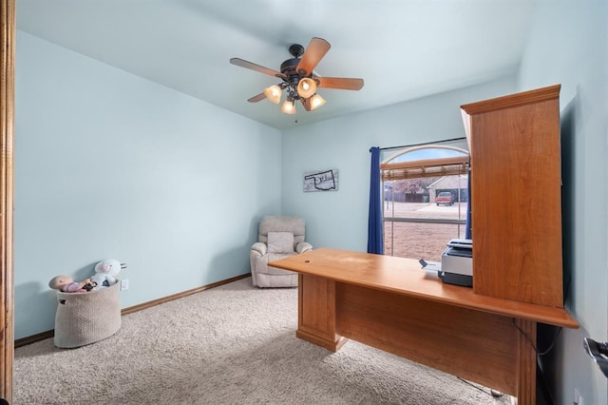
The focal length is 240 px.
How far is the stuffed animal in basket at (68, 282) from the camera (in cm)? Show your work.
Endpoints: (49, 281), (93, 287)
Physical size ≈ 38.7 cm
Size in the image = √((93 − 49)² + (287 − 281)²) = 44 px
Depth = focal length × physical size / size in the image = 240 × 38.7 / 44 = 211.1 cm
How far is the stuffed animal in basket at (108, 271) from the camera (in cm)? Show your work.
Endpoints: (94, 267), (126, 267)
Physical size ≈ 32.0 cm
Size in the image = 126 − 94 = 32 px
Depth = focal length × physical size / size in the image = 240 × 32.0 / 32 = 240.0 cm
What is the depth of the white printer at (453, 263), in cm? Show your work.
Endpoints: (455, 239), (455, 285)
Physical size ≈ 27.2 cm
Size in the image = 285 − 239 = 46 px
Depth = focal length × physical size / size in the image = 240 × 27.2 / 46 = 141.9 cm
